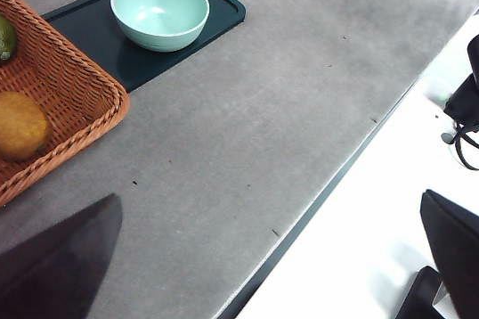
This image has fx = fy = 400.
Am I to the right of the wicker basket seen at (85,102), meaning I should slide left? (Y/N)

Y.

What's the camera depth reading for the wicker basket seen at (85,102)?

445 millimeters.

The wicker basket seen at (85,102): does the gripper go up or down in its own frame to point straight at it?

Down.

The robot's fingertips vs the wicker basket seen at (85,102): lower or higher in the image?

Lower.

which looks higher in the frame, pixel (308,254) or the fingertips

The fingertips.

